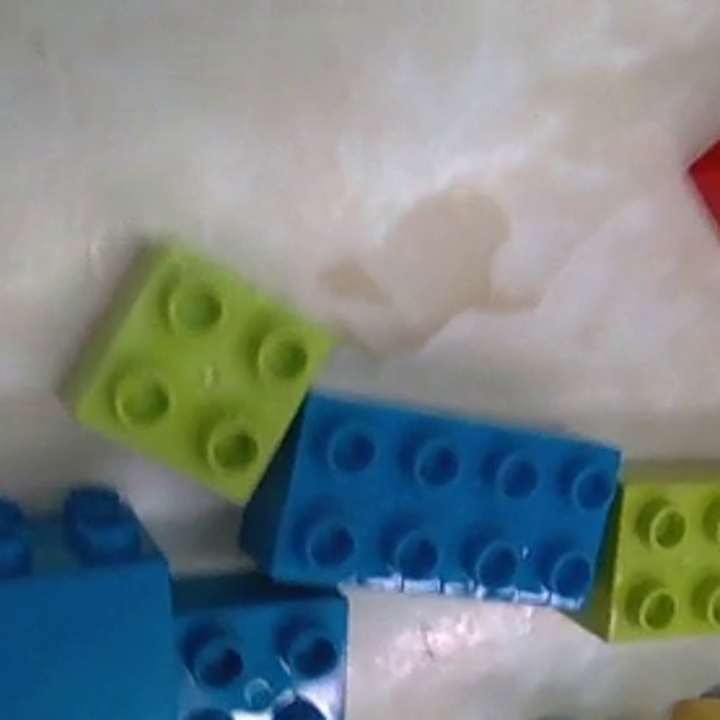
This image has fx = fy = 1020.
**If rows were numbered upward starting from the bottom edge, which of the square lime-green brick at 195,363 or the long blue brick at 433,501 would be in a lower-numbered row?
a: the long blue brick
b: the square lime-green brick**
a

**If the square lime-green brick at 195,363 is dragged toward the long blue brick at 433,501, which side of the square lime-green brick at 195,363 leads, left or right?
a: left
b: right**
b

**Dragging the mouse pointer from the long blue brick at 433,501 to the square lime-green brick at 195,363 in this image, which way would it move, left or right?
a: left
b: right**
a

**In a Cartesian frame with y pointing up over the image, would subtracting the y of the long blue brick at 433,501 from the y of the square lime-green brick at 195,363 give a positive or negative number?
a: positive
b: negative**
a

